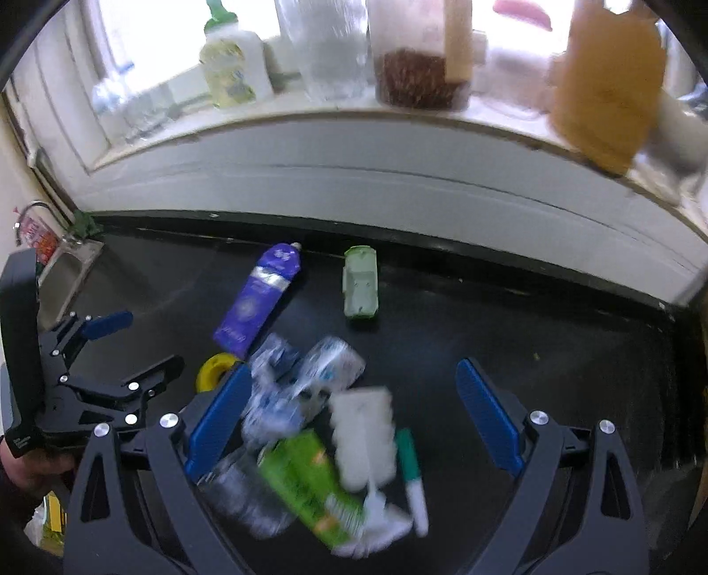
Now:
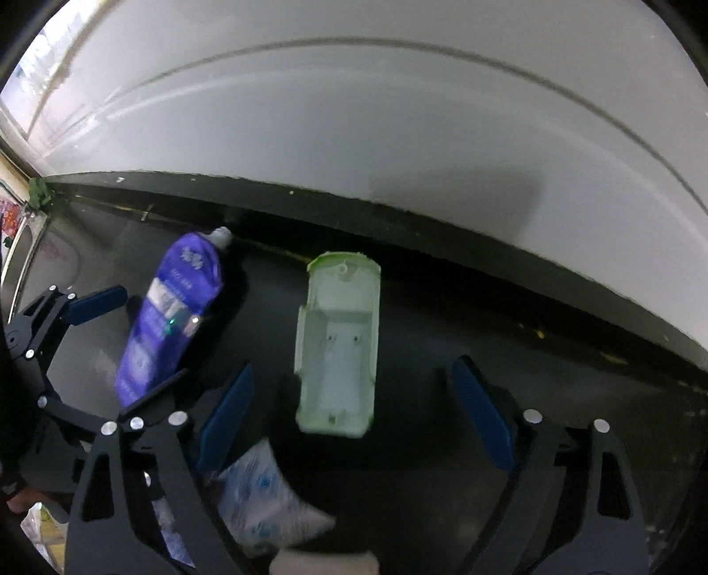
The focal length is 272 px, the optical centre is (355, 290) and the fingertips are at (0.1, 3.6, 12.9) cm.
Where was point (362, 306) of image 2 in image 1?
[370, 269]
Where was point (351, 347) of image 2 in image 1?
[365, 287]
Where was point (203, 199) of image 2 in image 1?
[288, 227]
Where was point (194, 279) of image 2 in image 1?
[284, 265]
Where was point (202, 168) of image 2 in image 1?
[286, 211]
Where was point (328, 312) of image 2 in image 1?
[355, 273]
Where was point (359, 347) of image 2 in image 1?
[369, 287]
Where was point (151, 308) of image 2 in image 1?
[256, 280]
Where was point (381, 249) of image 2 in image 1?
[388, 247]
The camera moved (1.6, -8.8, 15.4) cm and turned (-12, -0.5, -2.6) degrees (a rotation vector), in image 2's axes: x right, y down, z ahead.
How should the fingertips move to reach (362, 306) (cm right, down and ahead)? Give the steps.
Match in image 1: (370, 269)
Lens distortion: small
Without the rotation = (370, 269) rotated by (12, 0.5, 2.6) degrees = (375, 211)
Disparity in y = 211 - 306 = -95 px
Pixels from centre = 211 - 290 = -79 px
Depth = (focal length * move down - pixels from centre * move ahead) / disparity = (272 * (-8.8) - (-79) * 15.4) / (-95) = (-2393.6 - (-1216.6)) / (-95) = -1177 / (-95) = 12.4 cm
Right of the camera = (x - centre x) * depth / focal length = (362 - 355) * 12.4 / 272 = 0.3 cm
Down from the camera = (y - centre y) * depth / focal length = (306 - 290) * 12.4 / 272 = 0.7 cm
From the fingertips = (right, down, depth) - fingertips = (0.3, 0.7, 12.4) - (0.1, 3.6, 12.9) = (0.2, -2.9, -0.5) cm
Between the fingers? no
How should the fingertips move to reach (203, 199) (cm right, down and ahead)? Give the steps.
Match in image 1: (288, 227)
Lens distortion: too large to triangulate
Estimated depth: about 13.5 cm
Right of the camera: about -8.9 cm
Down from the camera: about -5.4 cm
From the fingertips = (right, down, depth) - fingertips = (-8.9, -5.4, 13.5) - (0.1, 3.6, 12.9) = (-9.0, -9.0, 0.6) cm
Between the fingers? no
